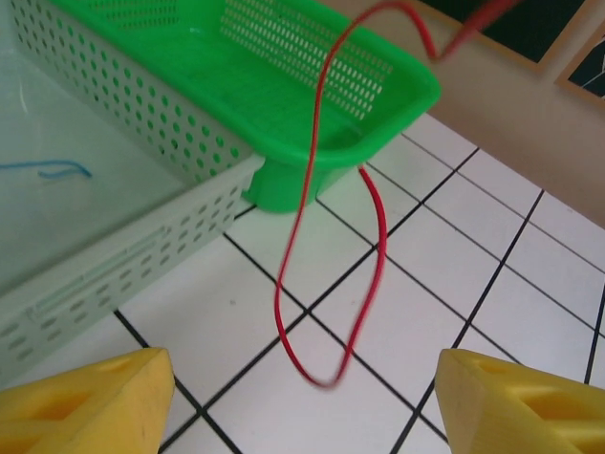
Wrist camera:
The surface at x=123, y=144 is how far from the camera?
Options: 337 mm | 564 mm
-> 337 mm
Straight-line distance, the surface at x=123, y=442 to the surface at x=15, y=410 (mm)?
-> 19 mm.
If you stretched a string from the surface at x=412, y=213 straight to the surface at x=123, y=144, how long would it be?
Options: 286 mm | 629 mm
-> 286 mm
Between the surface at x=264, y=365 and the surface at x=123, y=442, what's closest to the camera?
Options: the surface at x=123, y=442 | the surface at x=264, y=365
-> the surface at x=123, y=442
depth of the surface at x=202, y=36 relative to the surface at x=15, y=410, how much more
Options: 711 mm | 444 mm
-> 444 mm
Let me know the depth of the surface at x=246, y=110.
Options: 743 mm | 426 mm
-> 426 mm
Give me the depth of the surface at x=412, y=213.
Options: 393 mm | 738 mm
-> 393 mm
